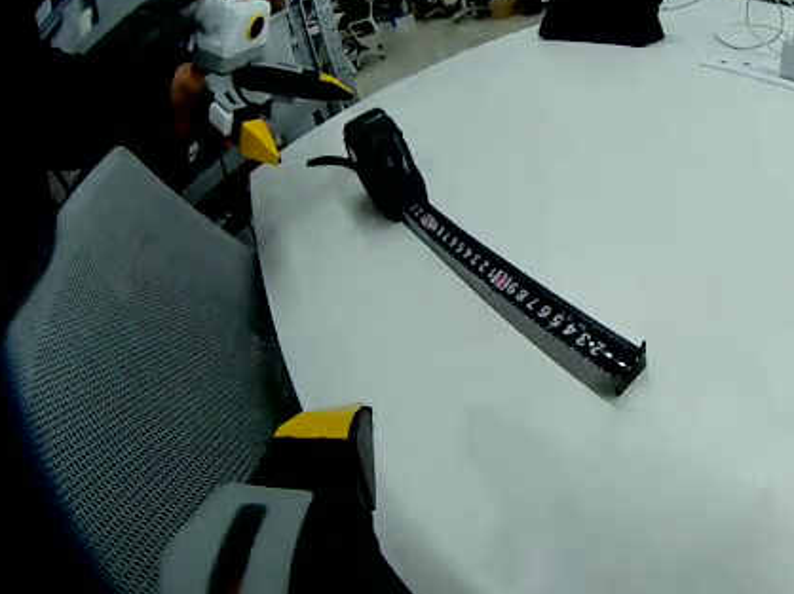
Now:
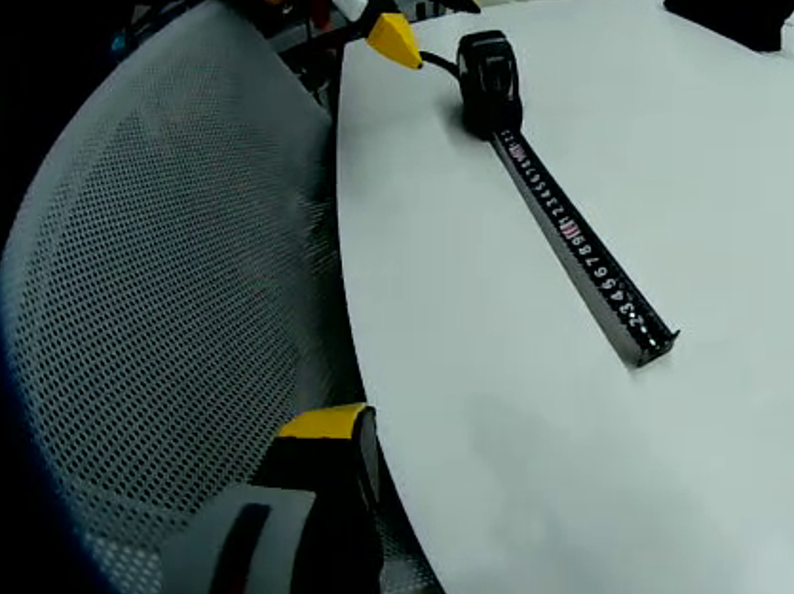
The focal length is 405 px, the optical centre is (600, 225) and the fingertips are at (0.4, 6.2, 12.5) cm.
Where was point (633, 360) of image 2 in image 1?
[608, 389]
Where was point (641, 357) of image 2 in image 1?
[615, 385]
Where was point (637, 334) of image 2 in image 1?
[602, 362]
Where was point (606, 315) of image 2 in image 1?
[564, 353]
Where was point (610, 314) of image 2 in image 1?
[568, 350]
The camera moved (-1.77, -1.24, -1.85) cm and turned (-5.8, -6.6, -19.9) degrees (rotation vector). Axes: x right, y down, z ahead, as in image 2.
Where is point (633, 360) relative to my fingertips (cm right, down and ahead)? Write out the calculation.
Match in image 1: (608, 389)
Lens distortion: too large to triangulate
Estimated depth ≈ 22.1 cm
Right of the camera ≈ 1.9 cm
Down from the camera ≈ 7.7 cm
From the fingertips = (right, down, depth) - fingertips = (1.9, 7.7, 22.1) - (0.4, 6.2, 12.5) = (1.5, 1.5, 9.6) cm
Between the fingers? no
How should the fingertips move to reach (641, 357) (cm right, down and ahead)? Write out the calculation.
Match in image 1: (615, 385)
Lens distortion: too large to triangulate
Estimated depth ≈ 21.5 cm
Right of the camera ≈ 2.2 cm
Down from the camera ≈ 7.4 cm
From the fingertips = (right, down, depth) - fingertips = (2.2, 7.4, 21.5) - (0.4, 6.2, 12.5) = (1.8, 1.2, 9.0) cm
Between the fingers? no
